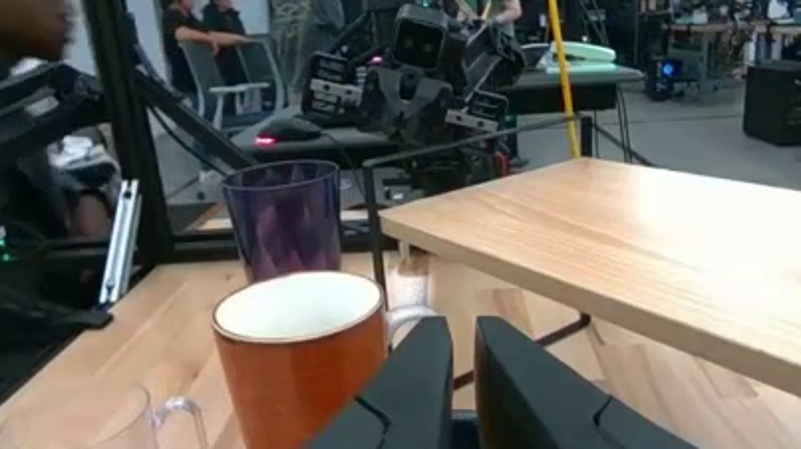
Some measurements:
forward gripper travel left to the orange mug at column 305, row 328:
19.7 cm
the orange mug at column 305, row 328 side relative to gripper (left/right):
Left
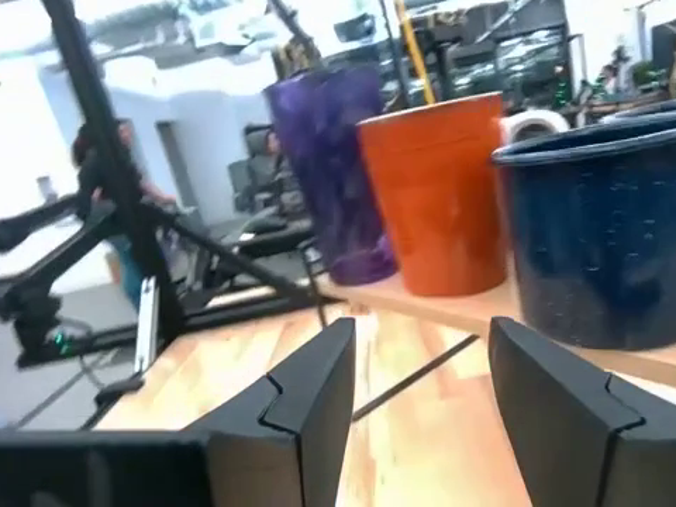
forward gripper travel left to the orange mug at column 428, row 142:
17.7 cm
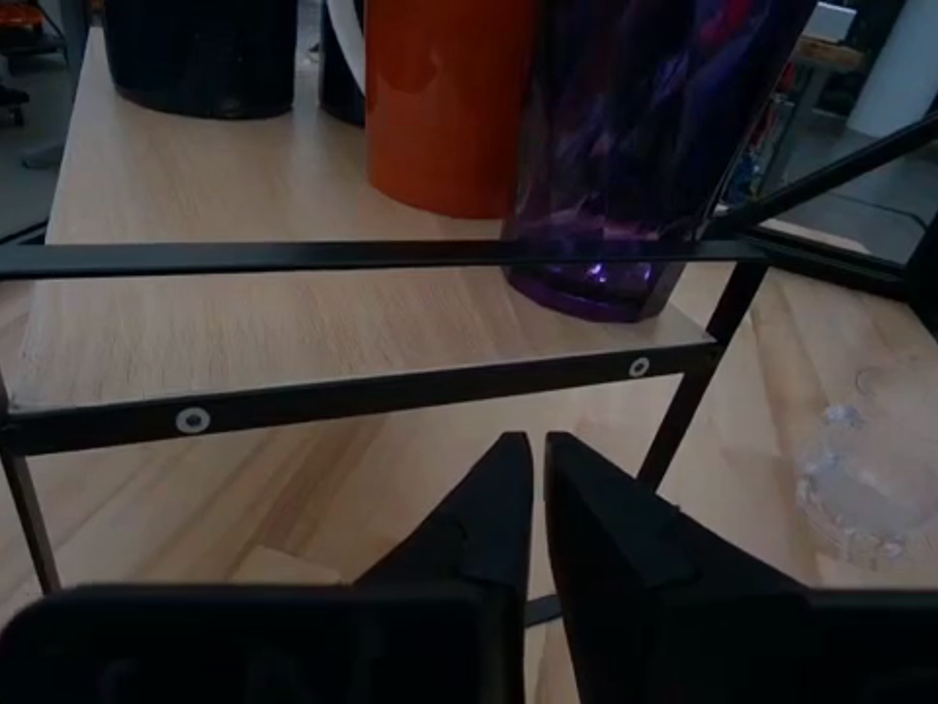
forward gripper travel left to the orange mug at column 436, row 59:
17.0 cm
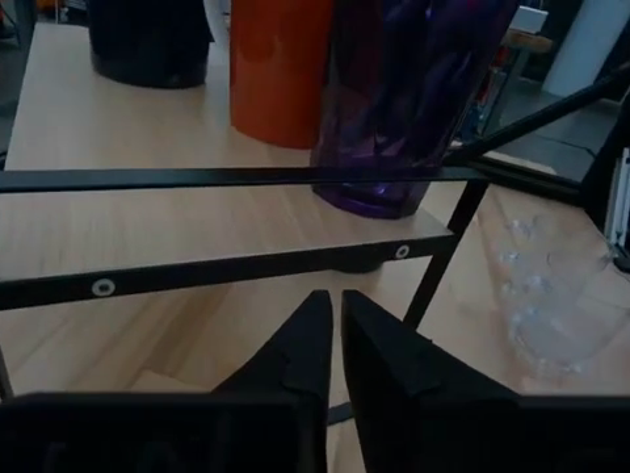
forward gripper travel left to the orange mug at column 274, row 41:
16.4 cm
